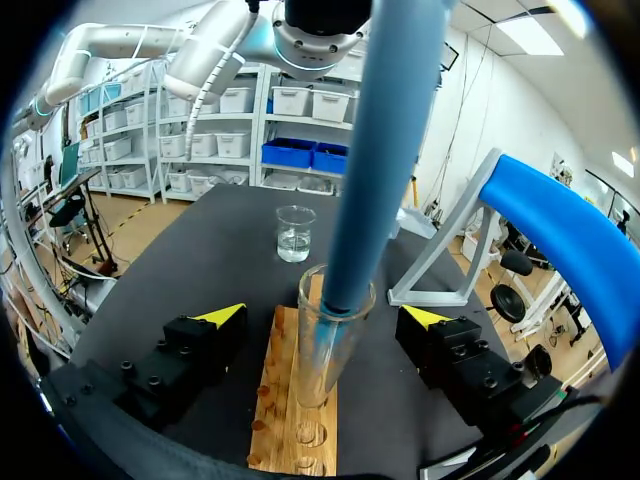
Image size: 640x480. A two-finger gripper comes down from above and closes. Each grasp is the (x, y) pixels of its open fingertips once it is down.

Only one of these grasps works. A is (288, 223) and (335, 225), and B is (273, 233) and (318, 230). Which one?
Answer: B

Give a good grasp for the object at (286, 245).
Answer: [[270, 227], [319, 231]]

